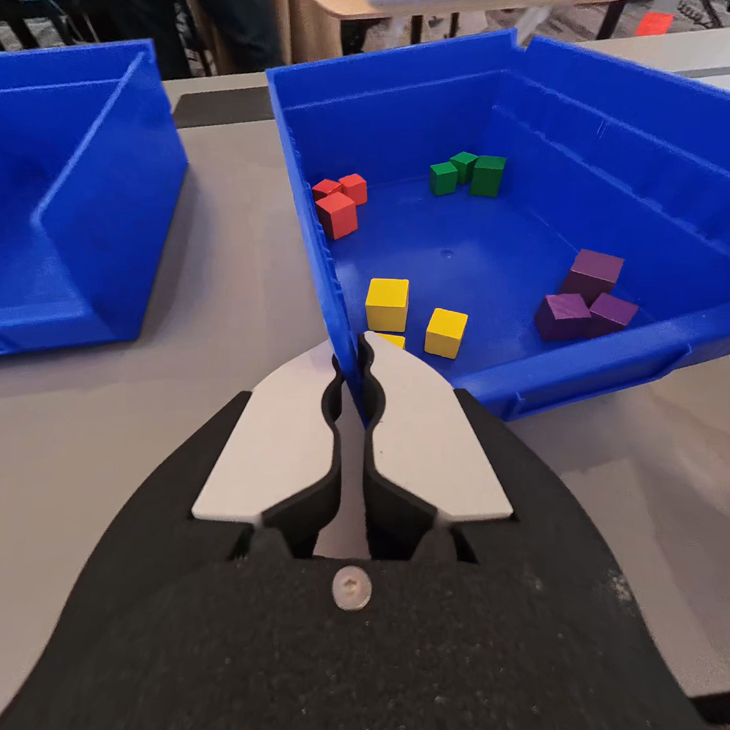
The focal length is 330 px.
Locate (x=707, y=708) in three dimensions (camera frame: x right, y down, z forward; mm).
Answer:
(140, 141, 139)

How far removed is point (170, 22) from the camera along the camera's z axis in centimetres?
108.1

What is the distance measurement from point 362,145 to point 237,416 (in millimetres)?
305

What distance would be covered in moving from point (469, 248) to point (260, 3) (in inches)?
53.18

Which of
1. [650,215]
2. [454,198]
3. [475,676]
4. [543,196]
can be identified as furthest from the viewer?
[454,198]

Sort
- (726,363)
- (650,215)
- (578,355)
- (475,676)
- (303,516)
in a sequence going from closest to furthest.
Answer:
(475,676), (303,516), (578,355), (650,215), (726,363)

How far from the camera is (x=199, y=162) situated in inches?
14.74

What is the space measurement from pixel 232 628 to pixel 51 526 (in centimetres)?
20.7

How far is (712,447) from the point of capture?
0.19m

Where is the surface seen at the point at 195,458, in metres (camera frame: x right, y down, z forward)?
(-0.039, 0.021, 0.073)

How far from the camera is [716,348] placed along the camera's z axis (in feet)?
0.48

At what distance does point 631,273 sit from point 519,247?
0.251ft

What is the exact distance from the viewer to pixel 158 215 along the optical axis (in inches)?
11.13

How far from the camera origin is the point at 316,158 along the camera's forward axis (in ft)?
0.97

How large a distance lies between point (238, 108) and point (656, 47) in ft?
2.17

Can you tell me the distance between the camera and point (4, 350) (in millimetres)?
204

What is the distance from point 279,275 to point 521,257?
19.5 cm

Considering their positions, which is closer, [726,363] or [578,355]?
[578,355]

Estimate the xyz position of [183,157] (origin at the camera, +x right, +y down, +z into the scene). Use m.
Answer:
(-0.206, -0.235, 0.360)

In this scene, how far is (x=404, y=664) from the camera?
0.04 m

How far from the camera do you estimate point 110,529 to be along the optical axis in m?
0.06

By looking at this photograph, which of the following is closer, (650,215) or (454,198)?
(650,215)

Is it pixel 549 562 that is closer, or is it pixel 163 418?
pixel 549 562
